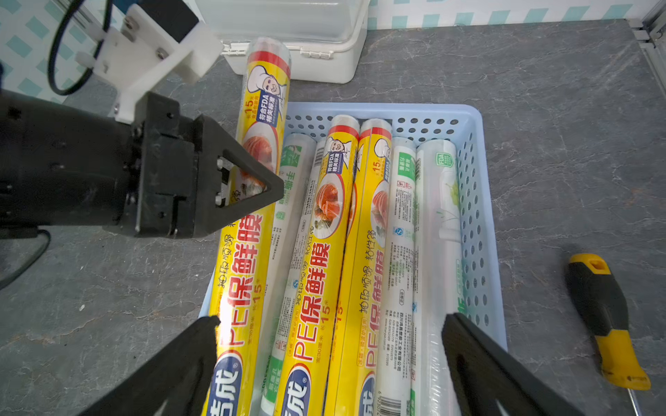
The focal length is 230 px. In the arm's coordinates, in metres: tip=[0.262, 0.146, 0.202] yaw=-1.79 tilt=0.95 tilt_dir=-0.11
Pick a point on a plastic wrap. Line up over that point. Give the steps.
Plastic wrap: pixel (438, 278)
Where the gripper would land: (350, 334)
Gap right in the picture ≈ 0.087 m
Gap up in the picture ≈ 0.047 m
Picture right, in the arm's axes = (cos(yaw), sin(yaw)) = (cos(-1.79), sin(-1.79)) = (-0.217, -0.976)
Picture up, in the arm's axes = (-sin(yaw), cos(yaw)) = (0.976, -0.217)
Move = gap right · picture right + gap up · picture up = 0.087 · (-0.217, -0.976) + 0.047 · (0.976, -0.217) = (0.027, -0.095) m
Goal = tip + move = (0.262, 0.146) + (0.027, -0.095) = (0.289, 0.051) m
Distance to move = √(0.027² + (-0.095)²) = 0.099 m
Already lined up (within 0.02 m)? 0.099 ≥ 0.02, so no
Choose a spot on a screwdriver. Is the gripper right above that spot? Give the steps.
Screwdriver: pixel (600, 302)
Where the gripper would land: (350, 334)
Gap right in the picture ≈ 0.234 m
Gap up in the picture ≈ 0.026 m
Picture right, in the arm's axes = (cos(yaw), sin(yaw)) = (cos(-1.79), sin(-1.79)) = (-0.217, -0.976)
Picture up, in the arm's axes = (-sin(yaw), cos(yaw)) = (0.976, -0.217)
Move = gap right · picture right + gap up · picture up = 0.234 · (-0.217, -0.976) + 0.026 · (0.976, -0.217) = (-0.025, -0.234) m
Goal = tip + move = (0.262, 0.146) + (-0.025, -0.234) = (0.237, -0.088) m
Distance to move = √((-0.025)² + (-0.234)²) = 0.235 m
Lined up (within 0.02 m)? 0.235 ≥ 0.02, so no
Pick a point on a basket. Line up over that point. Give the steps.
Basket: pixel (419, 122)
Where the gripper would land: (350, 334)
Gap right in the picture ≈ 0.093 m
Gap up in the picture ≈ 0.217 m
Picture right, in the arm's axes = (cos(yaw), sin(yaw)) = (cos(-1.79), sin(-1.79)) = (-0.217, -0.976)
Picture up, in the arm's axes = (-sin(yaw), cos(yaw)) = (0.976, -0.217)
Move = gap right · picture right + gap up · picture up = 0.093 · (-0.217, -0.976) + 0.217 · (0.976, -0.217) = (0.192, -0.138) m
Goal = tip + move = (0.262, 0.146) + (0.192, -0.138) = (0.454, 0.008) m
Distance to move = √(0.192² + (-0.138)²) = 0.236 m
Already lined up (within 0.02 m)? 0.236 ≥ 0.02, so no
